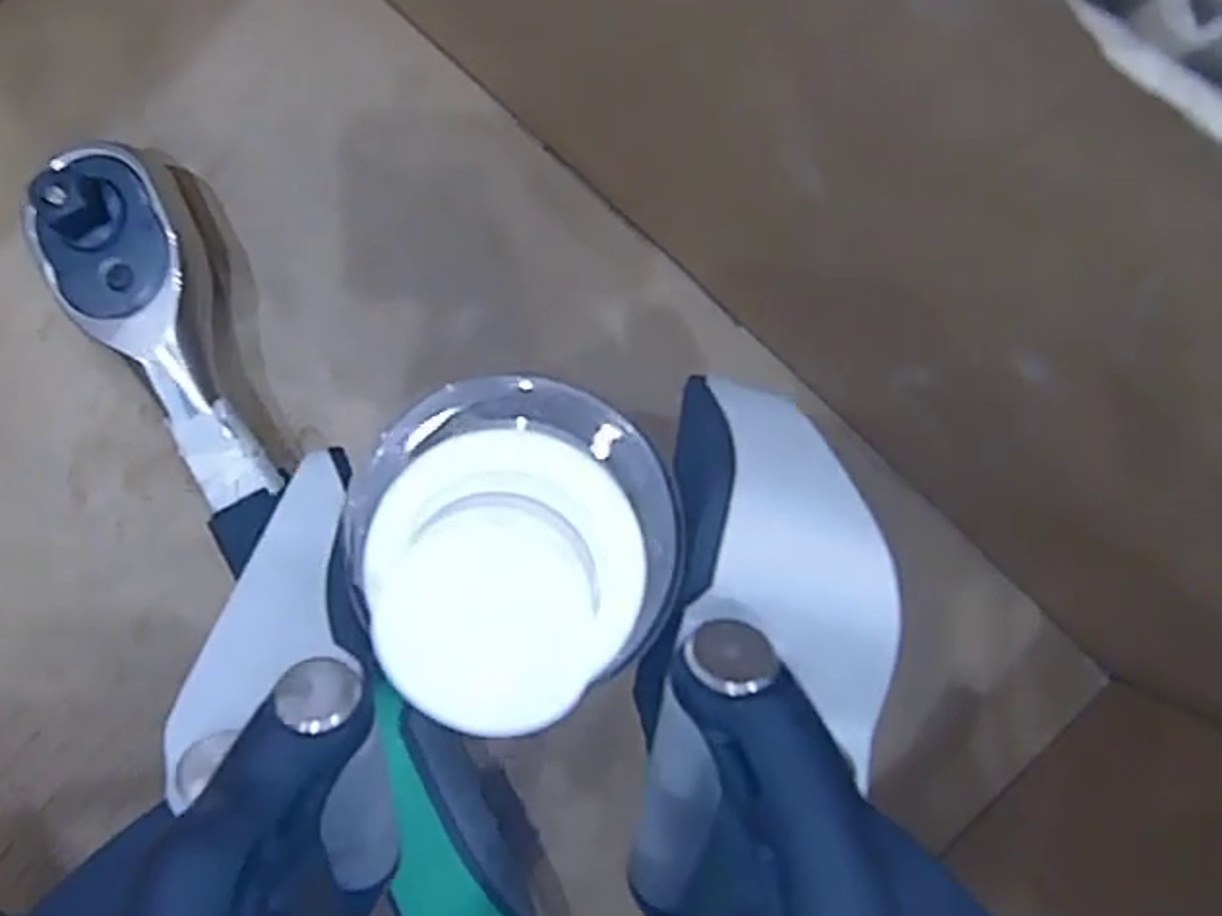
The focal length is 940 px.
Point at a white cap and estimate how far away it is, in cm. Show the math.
Position in the image: (506, 552)
Endpoints: (504, 428), (504, 736)
Apparent size = 736 - 428 = 308 px
Actual size ≈ 2.8 cm
Distance = focal length * actual size / apparent size = 940 * 2.8 / 308 = 8.5 cm
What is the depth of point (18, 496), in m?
0.214
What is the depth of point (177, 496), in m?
0.213
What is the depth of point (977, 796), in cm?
20.8
